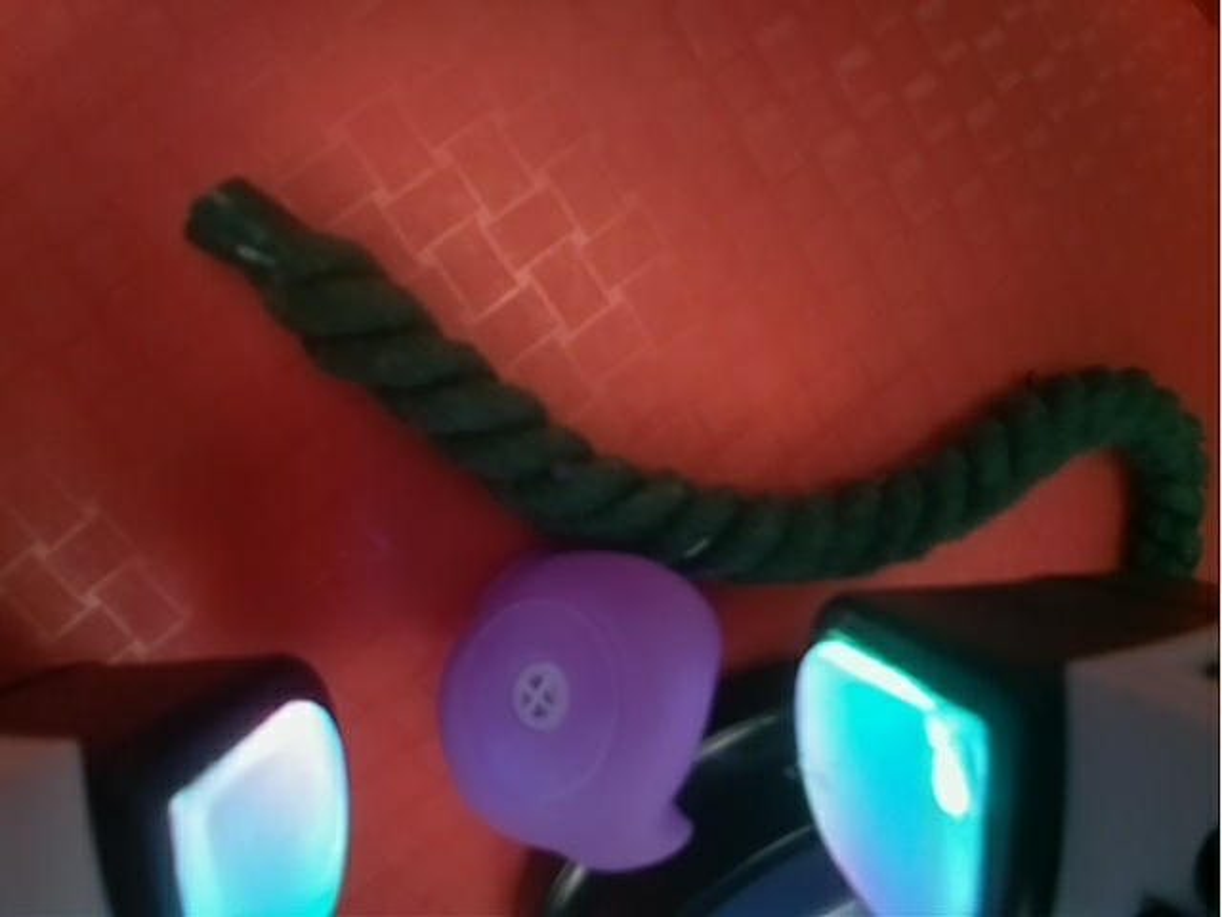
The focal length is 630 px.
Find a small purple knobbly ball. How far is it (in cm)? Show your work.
Position in the image: (575, 713)
Opposite edges: (550, 848), (602, 553)
Apparent span = √((602 − 550)² + (848 − 553)²) = 300 px
True span ≈ 3.1 cm
Distance from the camera = focal length × true span / apparent span = 630 × 3.1 / 300 = 6.5 cm
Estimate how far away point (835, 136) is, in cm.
8.1
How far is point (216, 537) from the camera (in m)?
0.07
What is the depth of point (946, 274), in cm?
8.9
